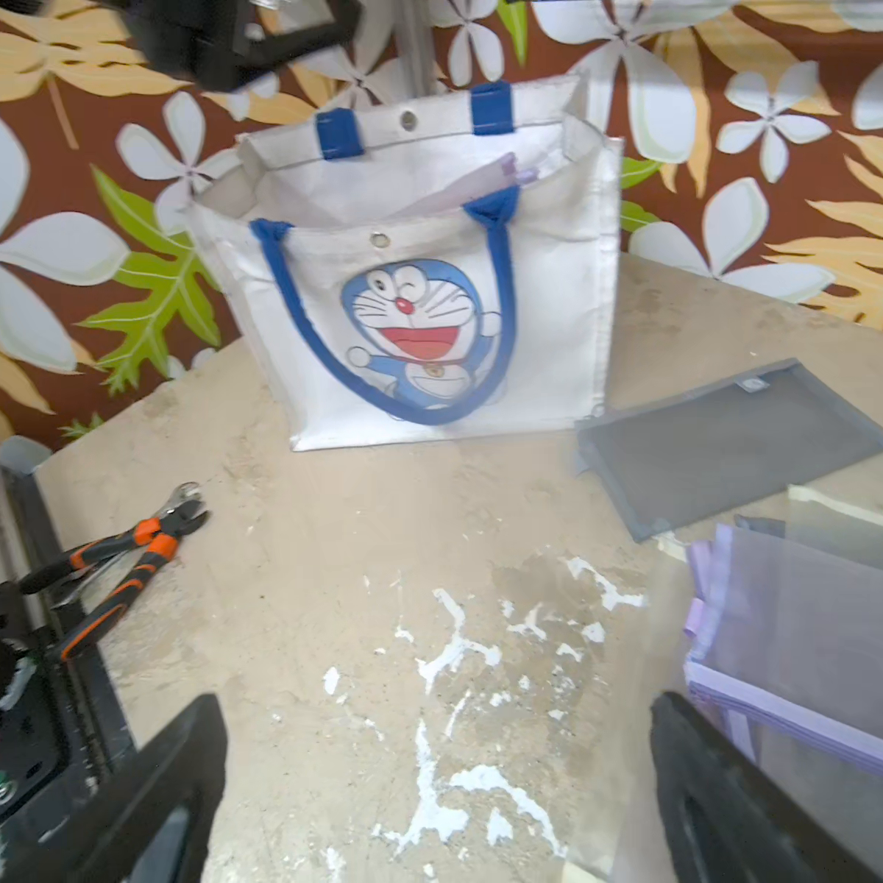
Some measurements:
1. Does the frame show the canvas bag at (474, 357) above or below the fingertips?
above
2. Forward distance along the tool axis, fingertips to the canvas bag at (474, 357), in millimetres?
348
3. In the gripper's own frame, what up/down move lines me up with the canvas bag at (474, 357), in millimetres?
down: 43
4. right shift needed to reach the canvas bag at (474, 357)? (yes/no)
yes
